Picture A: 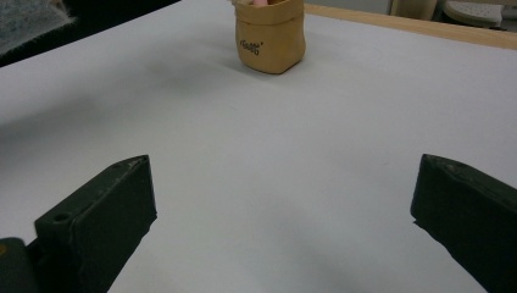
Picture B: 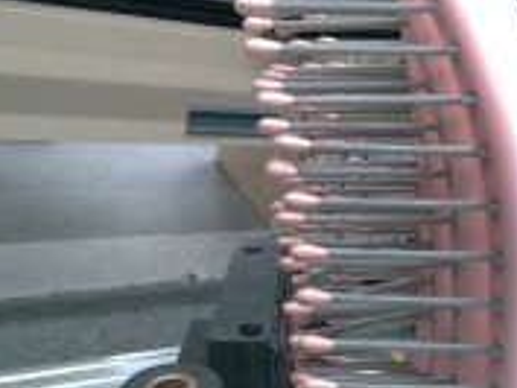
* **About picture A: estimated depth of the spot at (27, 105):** 34.8 centimeters
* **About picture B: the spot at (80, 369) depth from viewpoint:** 121.8 centimeters
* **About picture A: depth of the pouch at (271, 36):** 28.0 centimeters
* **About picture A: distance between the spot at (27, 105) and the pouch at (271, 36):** 33.3 centimeters
